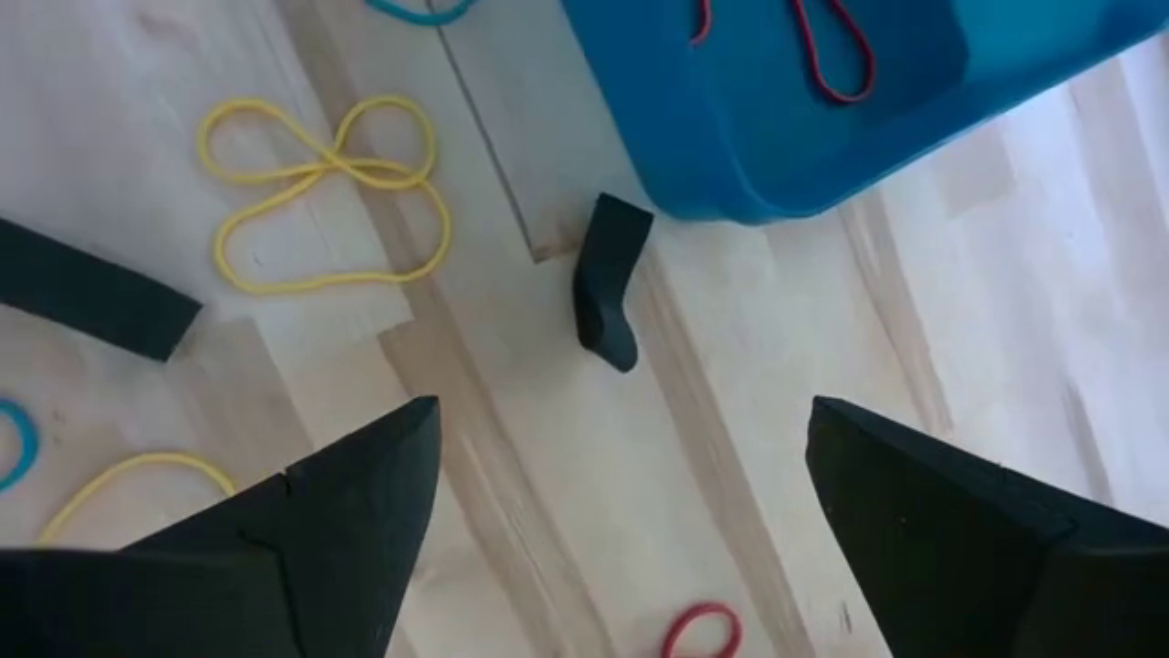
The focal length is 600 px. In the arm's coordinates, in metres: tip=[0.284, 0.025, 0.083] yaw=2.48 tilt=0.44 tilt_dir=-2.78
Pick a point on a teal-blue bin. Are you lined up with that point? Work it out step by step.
Teal-blue bin: pixel (952, 72)
Spot straight below the gripper: (544, 387)
Error right in the image ≈ 0.179 m
Error up in the image ≈ 0.132 m
Image right, in the arm's axes = (cos(yaw), sin(yaw)) = (cos(2.48), sin(2.48)) = (-0.789, 0.614)
Image up, in the arm's axes = (-sin(yaw), cos(yaw)) = (-0.614, -0.789)
Move = error right * image right + error up * image up = 0.179 * (-0.789, 0.614) + 0.132 * (-0.614, -0.789) = (-0.222, 0.006) m
Target = tip + move = (0.284, 0.025) + (-0.222, 0.006) = (0.062, 0.031) m
Length of the move = sqrt((-0.222)^2 + 0.006^2) = 0.222 m
Lined up (within 0.02 m)? 0.222 >= 0.02, so no
